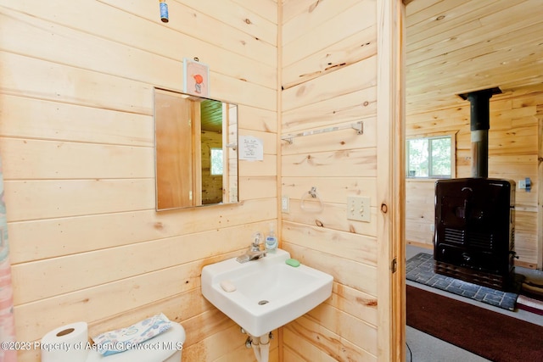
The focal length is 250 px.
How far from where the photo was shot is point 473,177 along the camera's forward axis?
10.3ft

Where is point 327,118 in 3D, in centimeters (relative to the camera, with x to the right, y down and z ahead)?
(30, -34, 131)

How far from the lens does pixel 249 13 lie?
1397 millimetres

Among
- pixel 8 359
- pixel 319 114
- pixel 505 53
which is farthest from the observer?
pixel 505 53

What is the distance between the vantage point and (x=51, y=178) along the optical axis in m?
0.86

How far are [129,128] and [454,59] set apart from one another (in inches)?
116

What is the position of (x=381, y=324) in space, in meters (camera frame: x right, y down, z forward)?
(0.49, 0.63, 1.08)

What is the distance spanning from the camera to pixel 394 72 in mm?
1064

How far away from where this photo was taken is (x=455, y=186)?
10.1 ft

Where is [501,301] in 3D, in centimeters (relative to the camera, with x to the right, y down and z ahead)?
(241, 126, 256)

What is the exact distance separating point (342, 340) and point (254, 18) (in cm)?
183

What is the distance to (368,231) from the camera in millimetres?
1142

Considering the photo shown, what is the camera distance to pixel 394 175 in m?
1.07

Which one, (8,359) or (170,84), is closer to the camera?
(8,359)

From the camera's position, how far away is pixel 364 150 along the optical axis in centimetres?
116

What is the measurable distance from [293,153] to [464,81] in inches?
113

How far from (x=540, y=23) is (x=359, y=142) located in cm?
196

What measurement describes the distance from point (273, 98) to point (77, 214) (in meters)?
1.16

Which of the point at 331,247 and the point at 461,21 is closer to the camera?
the point at 331,247

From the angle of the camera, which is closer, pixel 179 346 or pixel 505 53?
pixel 179 346

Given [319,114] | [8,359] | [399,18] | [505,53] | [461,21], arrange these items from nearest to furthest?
[8,359]
[399,18]
[319,114]
[461,21]
[505,53]

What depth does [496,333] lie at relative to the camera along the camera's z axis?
2.09 metres

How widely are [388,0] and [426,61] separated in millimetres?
1828
